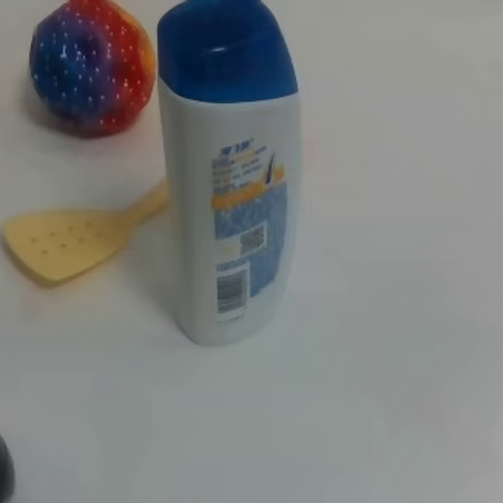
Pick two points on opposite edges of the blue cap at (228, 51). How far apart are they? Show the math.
Physical span: about 4.8 cm
Edge pixels: (158, 51), (287, 51)
Span in the image = 287 - 158 = 129 px
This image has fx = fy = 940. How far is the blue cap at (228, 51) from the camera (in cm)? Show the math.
Distance from the camera = focal length * physical span / span in the image = 940 * 4.8 / 129 = 35.0 cm
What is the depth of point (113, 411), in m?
0.427
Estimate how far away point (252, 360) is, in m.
0.449
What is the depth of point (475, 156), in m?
0.543
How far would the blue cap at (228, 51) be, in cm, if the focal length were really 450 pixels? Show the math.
Distance from the camera = focal length * physical span / span in the image = 450 * 4.8 / 129 = 16.7 cm
